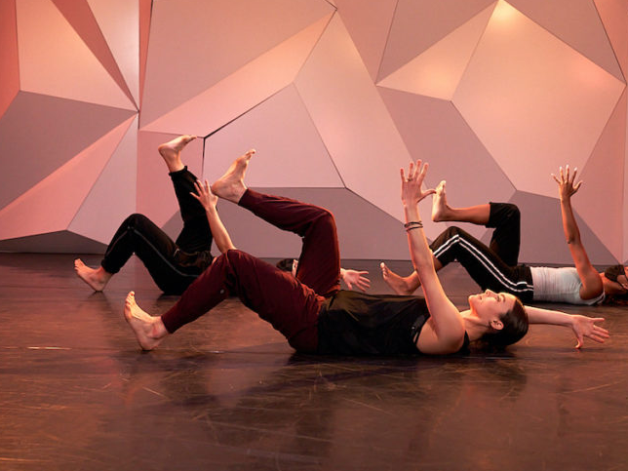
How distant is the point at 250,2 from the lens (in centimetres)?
849

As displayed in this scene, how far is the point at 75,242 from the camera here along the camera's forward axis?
834 centimetres

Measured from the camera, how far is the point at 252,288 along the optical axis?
287cm

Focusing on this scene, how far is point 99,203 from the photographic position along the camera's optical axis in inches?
328

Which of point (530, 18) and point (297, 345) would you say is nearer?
point (297, 345)

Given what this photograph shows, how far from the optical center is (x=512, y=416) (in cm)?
213

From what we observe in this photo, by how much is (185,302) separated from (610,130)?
6.79 metres

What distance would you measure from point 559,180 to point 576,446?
2.70 m

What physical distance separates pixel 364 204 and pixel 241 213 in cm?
137

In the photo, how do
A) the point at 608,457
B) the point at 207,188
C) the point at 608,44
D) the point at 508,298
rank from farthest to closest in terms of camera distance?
the point at 608,44
the point at 207,188
the point at 508,298
the point at 608,457

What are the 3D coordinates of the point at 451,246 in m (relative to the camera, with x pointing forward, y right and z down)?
(4.47, 0.81, 0.06)

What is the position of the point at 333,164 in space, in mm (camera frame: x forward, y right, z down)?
(8483, 225, -790)

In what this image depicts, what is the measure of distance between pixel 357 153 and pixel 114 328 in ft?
17.5

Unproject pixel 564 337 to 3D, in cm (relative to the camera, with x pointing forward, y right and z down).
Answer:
(351, 117, 48)

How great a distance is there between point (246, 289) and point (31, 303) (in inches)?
72.9

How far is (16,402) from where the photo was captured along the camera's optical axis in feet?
7.30

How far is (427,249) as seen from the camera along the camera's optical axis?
2.70 meters

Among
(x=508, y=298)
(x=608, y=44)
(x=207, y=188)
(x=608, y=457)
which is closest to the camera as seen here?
(x=608, y=457)

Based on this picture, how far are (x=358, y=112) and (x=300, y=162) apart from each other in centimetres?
85

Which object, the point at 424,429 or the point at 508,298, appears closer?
the point at 424,429

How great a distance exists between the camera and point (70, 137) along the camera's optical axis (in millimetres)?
8316

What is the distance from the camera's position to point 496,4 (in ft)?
27.6

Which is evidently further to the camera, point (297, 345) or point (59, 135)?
point (59, 135)
